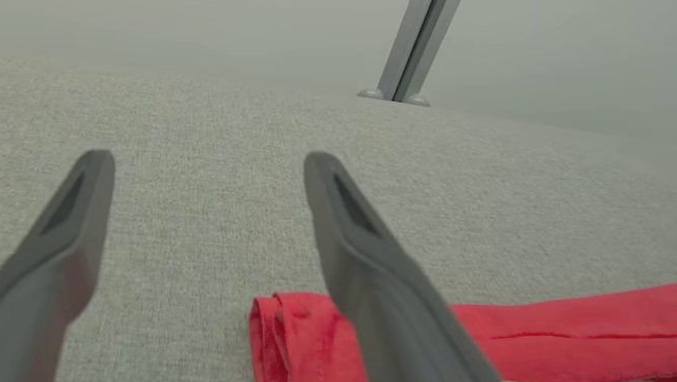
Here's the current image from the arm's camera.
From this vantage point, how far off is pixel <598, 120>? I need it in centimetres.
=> 85.3
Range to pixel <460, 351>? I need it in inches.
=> 2.7
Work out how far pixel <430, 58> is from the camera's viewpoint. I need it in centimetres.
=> 72.9
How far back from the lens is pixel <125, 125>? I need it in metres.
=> 0.290
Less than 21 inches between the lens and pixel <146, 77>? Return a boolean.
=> True
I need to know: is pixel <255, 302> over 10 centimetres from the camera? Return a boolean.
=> True
